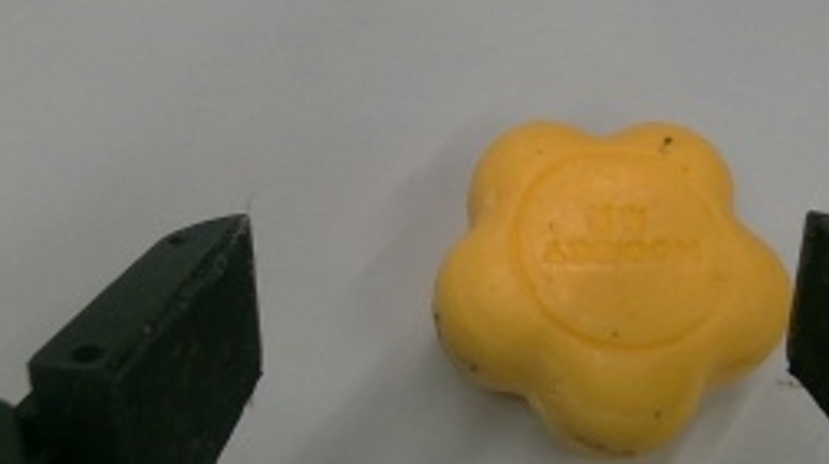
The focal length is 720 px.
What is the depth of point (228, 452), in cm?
14.2
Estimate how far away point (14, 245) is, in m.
0.16
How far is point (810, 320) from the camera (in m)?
0.09
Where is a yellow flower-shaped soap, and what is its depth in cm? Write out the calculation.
Position in the image: (613, 287)
Opposite edges: (476, 180), (745, 369)
Span in pixels = √((745 - 476)² + (369 - 180)²) = 329 px
Real span ≈ 5.9 cm
Distance = focal length × real span / span in pixels = 720 × 5.9 / 329 = 12.9 cm
